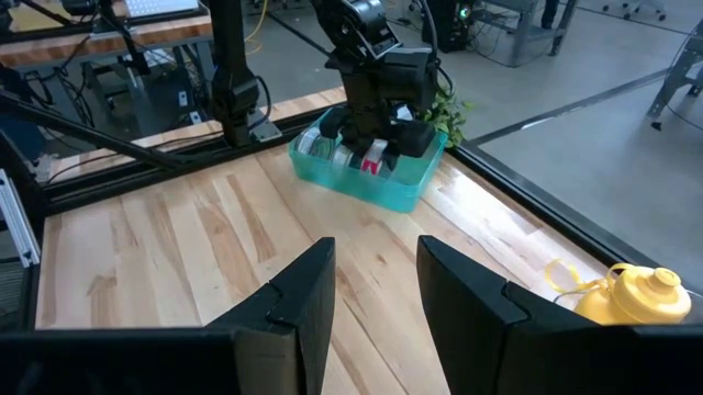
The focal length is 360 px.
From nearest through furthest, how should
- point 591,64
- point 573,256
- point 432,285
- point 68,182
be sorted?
1. point 432,285
2. point 573,256
3. point 68,182
4. point 591,64

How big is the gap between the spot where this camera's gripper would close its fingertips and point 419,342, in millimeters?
376

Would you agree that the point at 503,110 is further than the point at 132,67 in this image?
Yes

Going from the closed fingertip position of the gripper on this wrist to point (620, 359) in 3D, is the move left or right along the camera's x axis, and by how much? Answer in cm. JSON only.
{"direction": "right", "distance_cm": 1.8}

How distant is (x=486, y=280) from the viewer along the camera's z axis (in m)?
0.07

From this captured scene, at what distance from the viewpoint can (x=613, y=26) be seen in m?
4.17

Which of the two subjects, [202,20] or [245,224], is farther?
[202,20]

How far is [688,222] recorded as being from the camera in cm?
177.4

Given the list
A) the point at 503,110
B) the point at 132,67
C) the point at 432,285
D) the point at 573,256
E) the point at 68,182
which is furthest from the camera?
the point at 503,110

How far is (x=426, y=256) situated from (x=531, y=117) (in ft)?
9.38

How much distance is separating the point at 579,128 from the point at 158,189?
2.69m

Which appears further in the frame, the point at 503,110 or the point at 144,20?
the point at 503,110

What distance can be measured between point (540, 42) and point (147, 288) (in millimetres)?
4066

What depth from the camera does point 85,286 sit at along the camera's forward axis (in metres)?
0.50

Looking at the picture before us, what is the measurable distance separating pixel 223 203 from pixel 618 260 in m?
0.63

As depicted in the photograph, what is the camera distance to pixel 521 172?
2.09m

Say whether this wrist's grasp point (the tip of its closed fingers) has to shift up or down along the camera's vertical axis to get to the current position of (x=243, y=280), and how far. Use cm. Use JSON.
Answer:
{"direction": "down", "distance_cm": 10.3}

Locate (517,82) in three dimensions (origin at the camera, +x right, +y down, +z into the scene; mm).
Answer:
(1444, -957, 3034)

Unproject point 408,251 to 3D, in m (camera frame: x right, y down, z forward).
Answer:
(0.091, 0.087, 0.549)

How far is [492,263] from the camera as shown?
1.739 feet

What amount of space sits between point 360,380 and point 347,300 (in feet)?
0.35

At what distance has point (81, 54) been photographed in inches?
52.65

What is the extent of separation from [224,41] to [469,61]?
128.58 inches

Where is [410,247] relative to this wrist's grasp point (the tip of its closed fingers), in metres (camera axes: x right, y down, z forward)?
(0.085, 0.063, 0.445)

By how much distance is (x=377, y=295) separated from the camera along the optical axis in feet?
1.60

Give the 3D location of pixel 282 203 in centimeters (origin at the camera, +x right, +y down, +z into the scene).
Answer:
(-11.6, 1.5, 63.4)

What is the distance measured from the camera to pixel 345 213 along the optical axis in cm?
61.3
